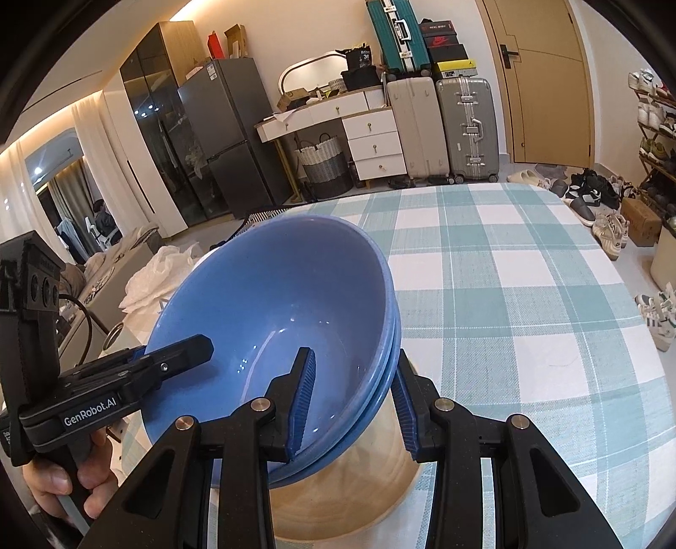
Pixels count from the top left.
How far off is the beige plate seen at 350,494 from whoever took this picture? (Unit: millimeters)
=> roughly 175 millimeters
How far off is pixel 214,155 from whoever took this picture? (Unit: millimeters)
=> roughly 1968 millimeters
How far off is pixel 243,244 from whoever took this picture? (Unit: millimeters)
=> roughly 201 millimeters
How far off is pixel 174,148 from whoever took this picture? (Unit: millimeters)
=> roughly 2048 millimeters
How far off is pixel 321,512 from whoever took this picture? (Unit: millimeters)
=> roughly 167 millimeters
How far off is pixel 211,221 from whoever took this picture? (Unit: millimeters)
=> roughly 2787 millimeters
